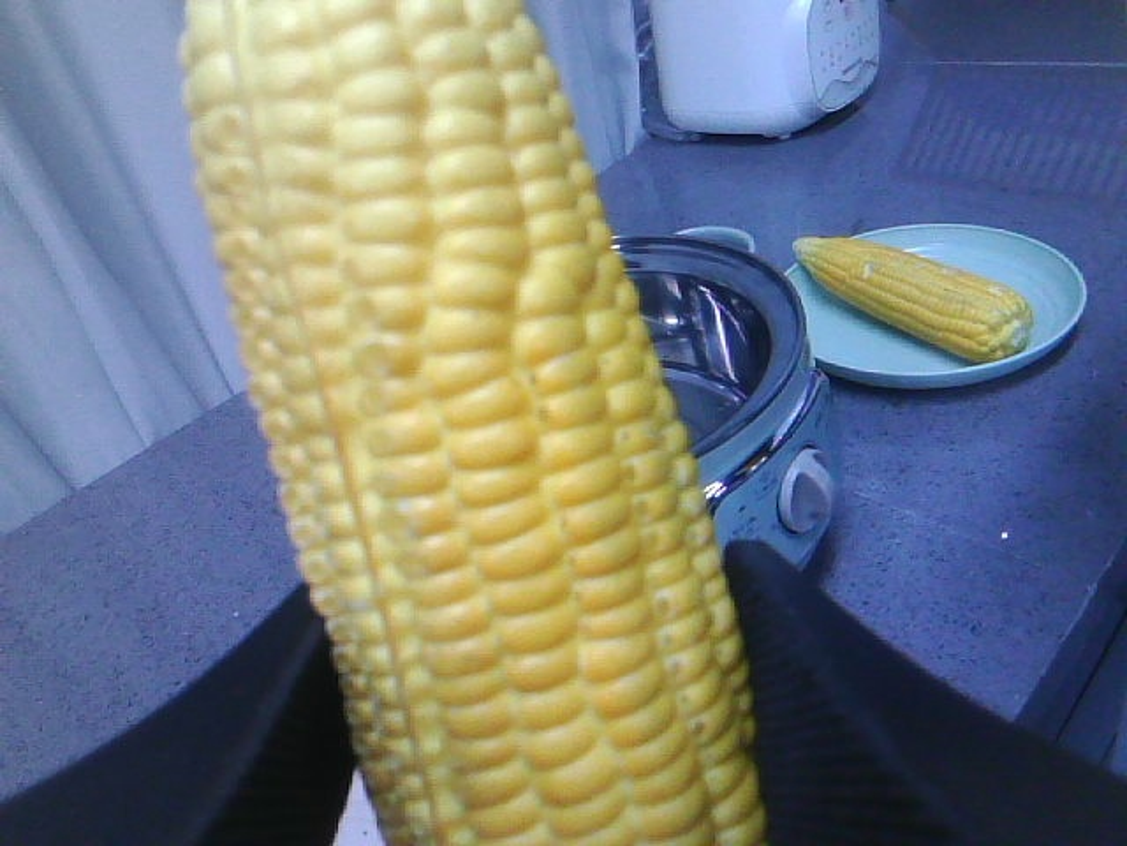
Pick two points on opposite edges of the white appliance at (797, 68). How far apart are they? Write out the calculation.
True size ≈ 23.0 cm
Opposite edges: (657, 68), (876, 68)
Apparent size = 876 - 657 = 219 px
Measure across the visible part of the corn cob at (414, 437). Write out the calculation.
True size ≈ 4.3 cm
Opposite edges: (278, 477), (659, 368)
Apparent size = √((659 - 278)² + (477 - 368)²) = 396 px
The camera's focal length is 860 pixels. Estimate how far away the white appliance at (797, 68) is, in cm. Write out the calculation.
Distance from the camera = focal length × true size / apparent size = 860 × 23.0 / 219 = 90.3 cm
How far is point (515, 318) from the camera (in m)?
0.08
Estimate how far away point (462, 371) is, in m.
0.08
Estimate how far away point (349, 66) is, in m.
0.08
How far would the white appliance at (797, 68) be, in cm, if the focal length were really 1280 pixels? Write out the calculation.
Distance from the camera = focal length × true size / apparent size = 1280 × 23.0 / 219 = 134.4 cm
